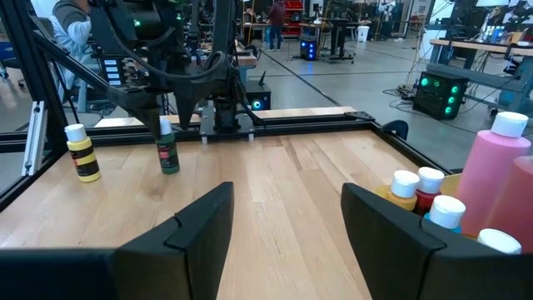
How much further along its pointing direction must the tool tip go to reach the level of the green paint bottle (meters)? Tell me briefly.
About 0.352 m along the axis.
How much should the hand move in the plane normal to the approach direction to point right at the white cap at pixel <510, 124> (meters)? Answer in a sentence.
It's 0.266 m to the right and 0.026 m down in the gripper's frame.
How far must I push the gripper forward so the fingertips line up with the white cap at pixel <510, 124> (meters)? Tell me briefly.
Around 0.198 m forward.
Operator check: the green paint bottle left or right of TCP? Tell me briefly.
left
